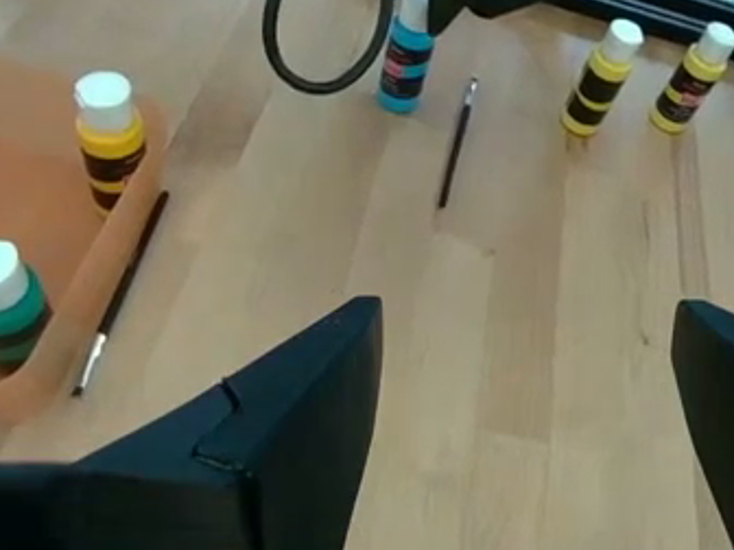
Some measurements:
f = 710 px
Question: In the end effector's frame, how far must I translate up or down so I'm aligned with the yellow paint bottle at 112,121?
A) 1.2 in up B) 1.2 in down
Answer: B) 1.2 in down

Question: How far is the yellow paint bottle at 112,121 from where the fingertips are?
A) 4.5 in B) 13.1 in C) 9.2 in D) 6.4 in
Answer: B) 13.1 in

